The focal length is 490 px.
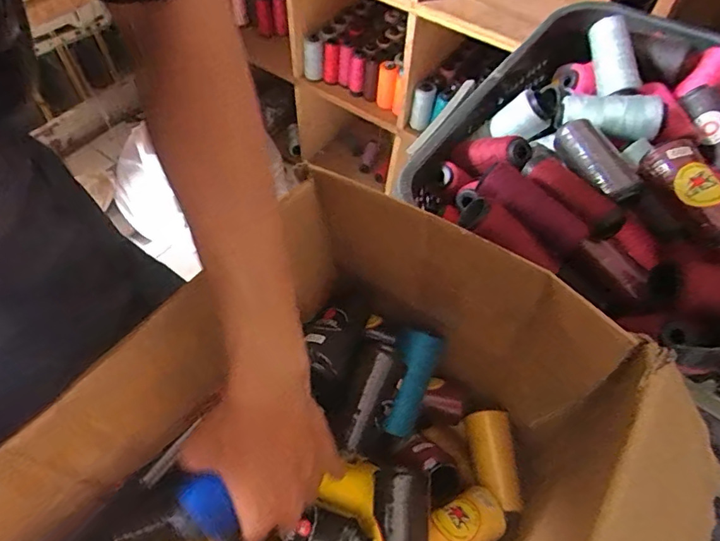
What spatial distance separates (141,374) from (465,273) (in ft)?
0.857

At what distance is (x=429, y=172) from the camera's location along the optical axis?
57.1 cm

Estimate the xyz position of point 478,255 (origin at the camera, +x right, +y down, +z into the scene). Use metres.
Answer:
(0.092, -0.012, 0.381)

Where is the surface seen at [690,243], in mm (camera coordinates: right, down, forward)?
(321, -27, 475)

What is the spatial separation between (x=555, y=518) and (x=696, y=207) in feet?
1.055

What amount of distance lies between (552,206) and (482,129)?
0.652 feet

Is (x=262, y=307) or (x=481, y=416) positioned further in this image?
(x=481, y=416)

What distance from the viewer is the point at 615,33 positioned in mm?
611

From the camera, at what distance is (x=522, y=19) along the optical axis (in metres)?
0.953

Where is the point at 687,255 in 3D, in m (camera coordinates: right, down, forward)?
(0.318, -0.014, 0.476)

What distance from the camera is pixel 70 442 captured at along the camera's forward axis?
0.336m

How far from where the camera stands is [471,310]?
436 millimetres

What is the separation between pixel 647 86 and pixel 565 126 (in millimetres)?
151

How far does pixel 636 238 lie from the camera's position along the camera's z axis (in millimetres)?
507

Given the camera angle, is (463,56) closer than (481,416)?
No

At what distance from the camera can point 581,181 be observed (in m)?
0.516

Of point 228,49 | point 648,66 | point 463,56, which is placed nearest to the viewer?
point 228,49

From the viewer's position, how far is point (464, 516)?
463mm

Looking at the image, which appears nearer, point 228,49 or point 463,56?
point 228,49

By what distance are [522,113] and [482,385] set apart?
331mm

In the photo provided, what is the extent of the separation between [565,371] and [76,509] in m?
0.401

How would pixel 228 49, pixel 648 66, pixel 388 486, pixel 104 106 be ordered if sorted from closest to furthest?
pixel 228 49, pixel 388 486, pixel 648 66, pixel 104 106

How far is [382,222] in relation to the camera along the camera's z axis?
16.78 inches
